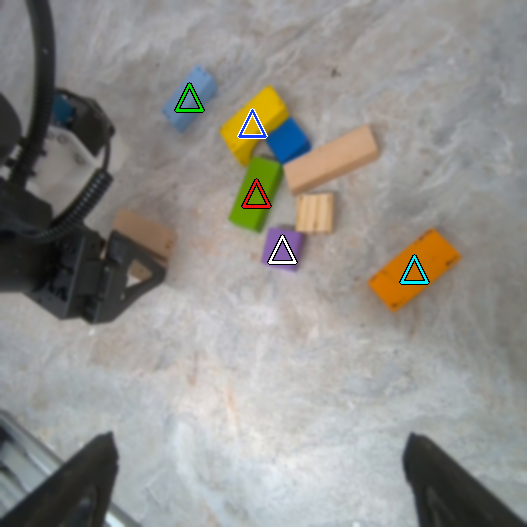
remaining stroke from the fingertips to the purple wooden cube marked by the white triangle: 17.5 centimetres
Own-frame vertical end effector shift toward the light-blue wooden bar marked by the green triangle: up
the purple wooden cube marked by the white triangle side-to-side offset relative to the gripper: 2.4 centimetres to the right
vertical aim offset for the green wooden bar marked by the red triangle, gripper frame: 3.6 centimetres up
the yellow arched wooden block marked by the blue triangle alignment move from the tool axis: 0.1 centimetres to the left and 8.9 centimetres up
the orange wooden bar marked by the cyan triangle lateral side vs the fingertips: right
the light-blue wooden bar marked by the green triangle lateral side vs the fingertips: left
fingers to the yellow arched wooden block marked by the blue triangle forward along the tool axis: 23.2 centimetres
